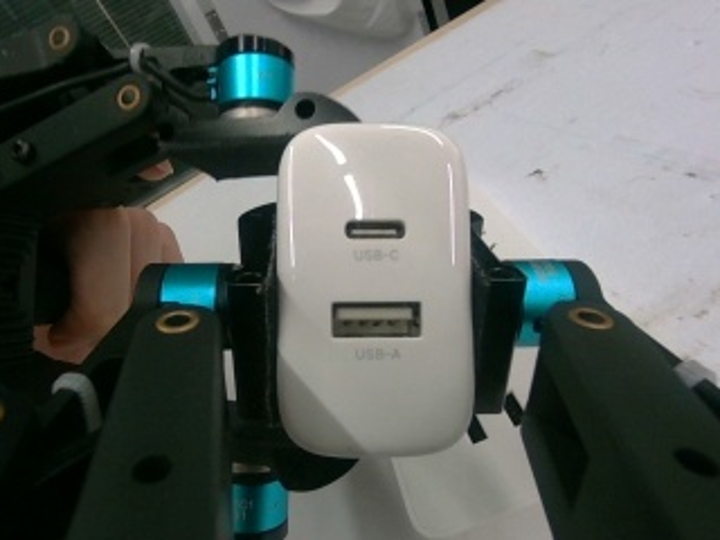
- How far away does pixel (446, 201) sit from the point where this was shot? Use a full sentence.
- The distance between the lens and pixel (446, 201) is 8.8 centimetres.
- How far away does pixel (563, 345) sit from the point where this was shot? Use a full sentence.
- The distance between the lens and pixel (563, 345) is 7.3 centimetres.
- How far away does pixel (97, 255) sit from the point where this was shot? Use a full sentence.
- The distance between the lens and pixel (97, 255) is 13.1 centimetres.
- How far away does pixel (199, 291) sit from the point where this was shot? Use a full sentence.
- The distance between the lens and pixel (199, 291) is 8.7 centimetres.
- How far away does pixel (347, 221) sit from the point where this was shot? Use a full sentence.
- The distance between the lens and pixel (347, 221) is 8.5 centimetres.
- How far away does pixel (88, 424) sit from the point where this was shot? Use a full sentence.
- The distance between the lens and pixel (88, 424) is 6.8 centimetres.
